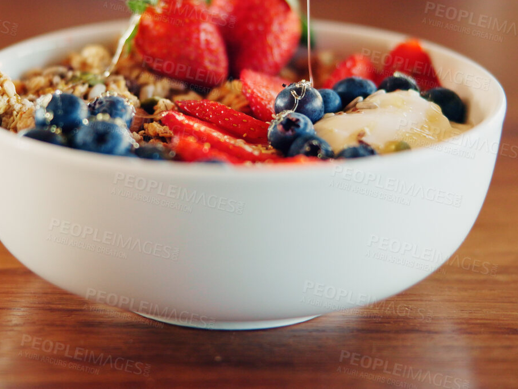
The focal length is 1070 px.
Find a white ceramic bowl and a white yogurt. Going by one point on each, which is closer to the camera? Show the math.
White ceramic bowl: pixel (232, 207), depth ≈ 26.1 cm
White yogurt: pixel (388, 123), depth ≈ 32.3 cm
Compare the depths: 26.1 < 32.3
Closer: white ceramic bowl
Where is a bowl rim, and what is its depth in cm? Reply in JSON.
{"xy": [208, 171], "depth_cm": 25.7}
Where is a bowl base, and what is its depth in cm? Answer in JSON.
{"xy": [233, 323], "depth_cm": 29.4}
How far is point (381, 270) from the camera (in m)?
0.282
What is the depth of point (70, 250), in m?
0.281
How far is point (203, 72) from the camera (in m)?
0.383
